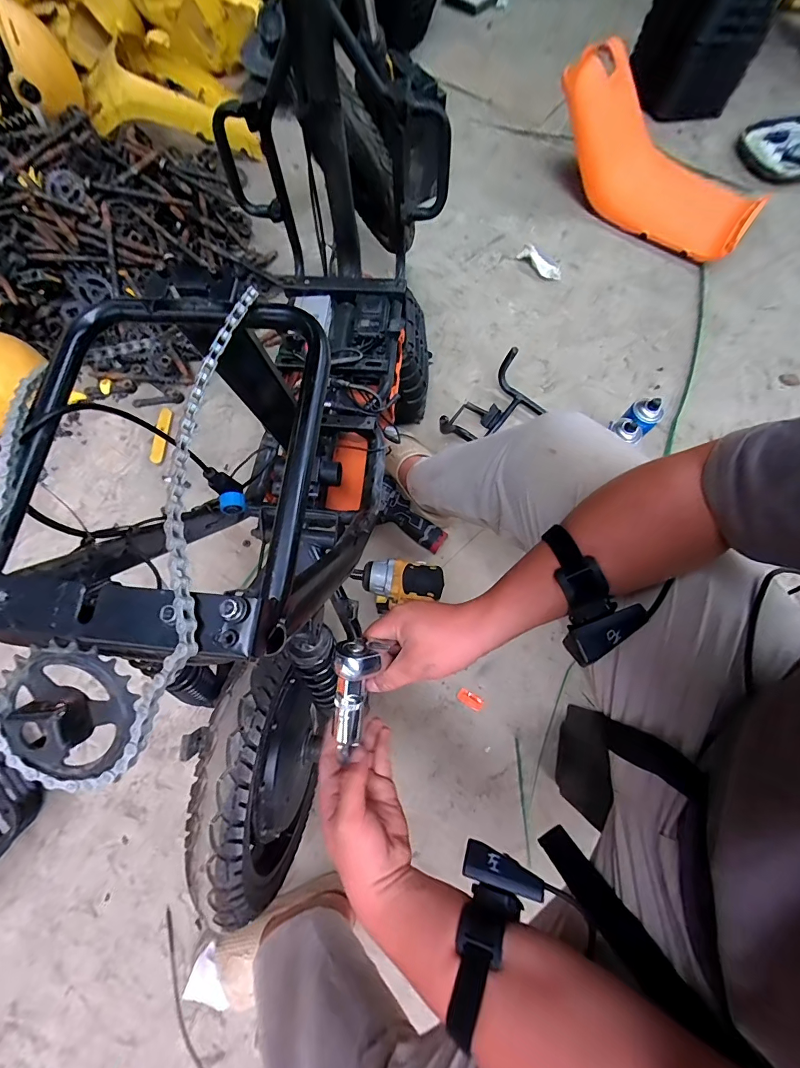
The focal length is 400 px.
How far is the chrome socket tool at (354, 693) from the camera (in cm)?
36.7
